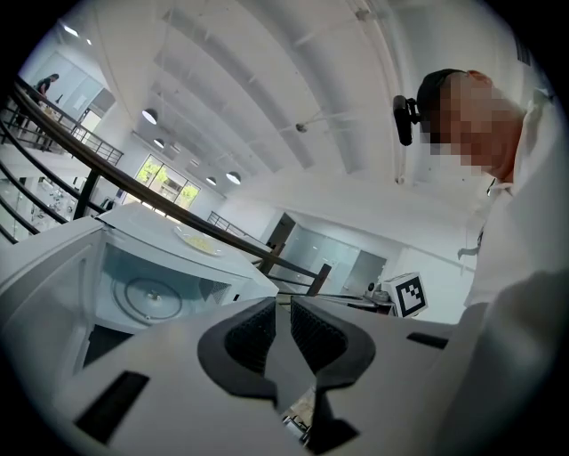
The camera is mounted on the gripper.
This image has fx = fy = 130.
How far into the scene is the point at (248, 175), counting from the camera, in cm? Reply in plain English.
The z-distance from the camera to the point at (248, 175) is 585.5 cm.
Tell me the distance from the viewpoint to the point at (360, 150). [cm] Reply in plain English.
The estimated depth of the point at (360, 150) from the camera is 242.7 cm.
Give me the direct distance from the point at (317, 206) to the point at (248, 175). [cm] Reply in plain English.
The 3D distance between the point at (317, 206) and the point at (248, 175) comes to 405.1 cm.
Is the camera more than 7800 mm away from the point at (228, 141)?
no
